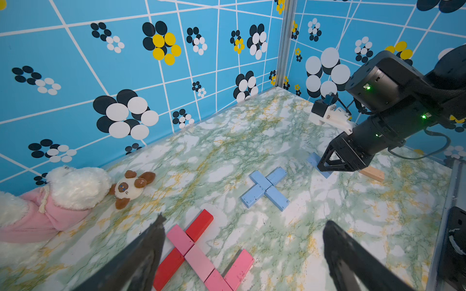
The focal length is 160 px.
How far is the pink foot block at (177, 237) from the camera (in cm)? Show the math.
Physical span ≈ 6.1 cm
Edge pixels: (170, 229), (189, 250)
Span in pixels = √((189 − 170)² + (250 − 229)²) = 28 px
Depth = focal length × physical span ÷ span in pixels = 160 × 6.1 ÷ 28 = 34.9 cm
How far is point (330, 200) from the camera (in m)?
0.434
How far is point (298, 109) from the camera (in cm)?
74.3
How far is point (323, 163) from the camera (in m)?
0.370
